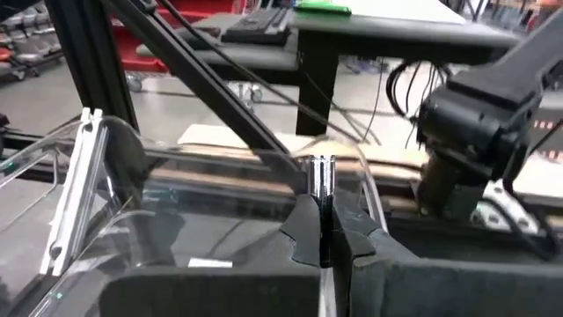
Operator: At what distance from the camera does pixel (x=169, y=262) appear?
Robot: Pixel (x=169, y=262) appears at a camera distance of 26.3 cm.
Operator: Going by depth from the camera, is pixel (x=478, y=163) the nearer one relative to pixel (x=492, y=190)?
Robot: yes
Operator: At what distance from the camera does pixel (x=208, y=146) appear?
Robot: The depth of pixel (x=208, y=146) is 38.5 cm.
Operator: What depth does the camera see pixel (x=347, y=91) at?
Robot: Pixel (x=347, y=91) appears at a camera distance of 257.2 cm.
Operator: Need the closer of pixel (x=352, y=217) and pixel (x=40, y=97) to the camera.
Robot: Looking at pixel (x=352, y=217) and pixel (x=40, y=97), what sits nearer the lens is pixel (x=352, y=217).
